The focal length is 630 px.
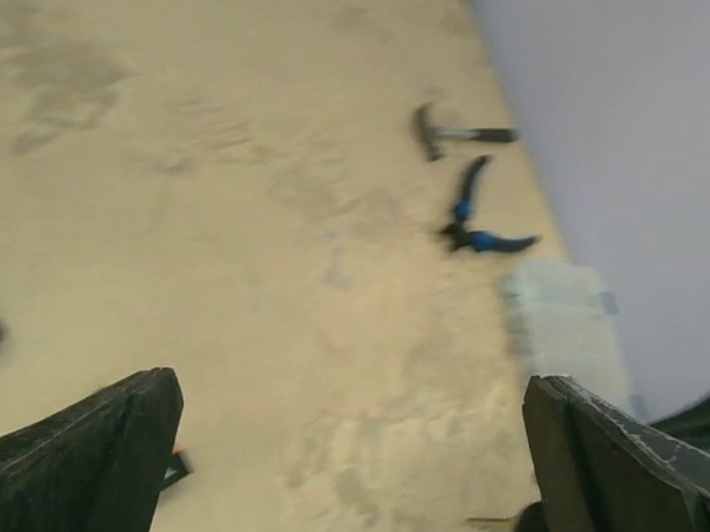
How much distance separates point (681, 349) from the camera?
0.701 metres

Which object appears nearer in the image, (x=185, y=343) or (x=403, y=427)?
(x=185, y=343)

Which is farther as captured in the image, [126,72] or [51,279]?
[126,72]

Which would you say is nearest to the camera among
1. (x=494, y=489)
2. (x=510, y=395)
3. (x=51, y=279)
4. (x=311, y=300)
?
(x=51, y=279)

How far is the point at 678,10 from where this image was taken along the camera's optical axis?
26.48 inches

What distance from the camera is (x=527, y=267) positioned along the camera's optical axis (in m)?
0.633

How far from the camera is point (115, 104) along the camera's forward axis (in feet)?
1.556

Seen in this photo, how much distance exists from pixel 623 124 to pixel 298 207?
1.417ft

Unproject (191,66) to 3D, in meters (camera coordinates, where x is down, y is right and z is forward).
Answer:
(-0.165, -0.135, 0.529)

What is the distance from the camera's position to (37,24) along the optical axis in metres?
0.462

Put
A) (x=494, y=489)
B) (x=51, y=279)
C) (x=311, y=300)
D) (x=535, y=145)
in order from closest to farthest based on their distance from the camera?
(x=51, y=279) < (x=311, y=300) < (x=494, y=489) < (x=535, y=145)

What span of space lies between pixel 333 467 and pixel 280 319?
0.118 meters

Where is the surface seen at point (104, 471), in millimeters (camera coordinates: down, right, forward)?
(36, -43, 109)

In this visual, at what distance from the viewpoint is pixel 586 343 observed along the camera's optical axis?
638 millimetres

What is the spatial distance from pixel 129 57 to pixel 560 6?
21.49 inches

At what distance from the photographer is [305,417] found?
1.538 ft

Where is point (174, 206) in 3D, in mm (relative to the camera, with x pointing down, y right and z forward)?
(-44, -133, 471)

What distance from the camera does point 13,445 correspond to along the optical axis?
97 millimetres

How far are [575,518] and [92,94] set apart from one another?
0.458m

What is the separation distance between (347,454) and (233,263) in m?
0.170

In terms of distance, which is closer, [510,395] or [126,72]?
[126,72]

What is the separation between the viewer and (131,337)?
0.417 metres

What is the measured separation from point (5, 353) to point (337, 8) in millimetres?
481
